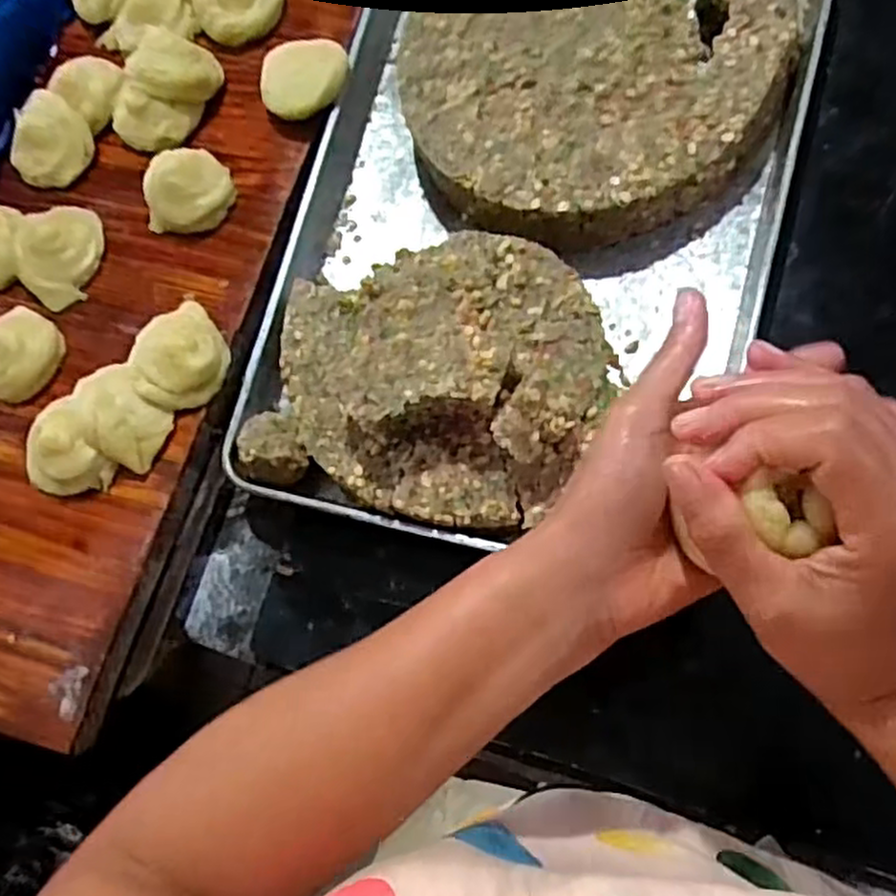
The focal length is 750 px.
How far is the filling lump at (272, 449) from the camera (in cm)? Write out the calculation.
Endpoints: (272, 411), (272, 486)
Physical size ≈ 6.2 cm
Size in the image = 486 - 411 = 75 px
Distance = focal length · physical size / size in the image = 750 · 6.2 / 75 = 62.0 cm
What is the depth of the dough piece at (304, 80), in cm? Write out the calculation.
Endpoints: (259, 78), (346, 78)
Physical size ≈ 7.7 cm
Size in the image = 346 - 259 = 87 px
Distance = focal length · physical size / size in the image = 750 · 7.7 / 87 = 66.4 cm
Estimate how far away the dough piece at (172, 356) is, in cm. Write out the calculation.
Endpoints: (134, 385), (224, 338)
Physical size ≈ 8.7 cm
Size in the image = √((224 - 134)² + (385 - 338)²) = 102 px
Distance = focal length · physical size / size in the image = 750 · 8.7 / 102 = 64.0 cm
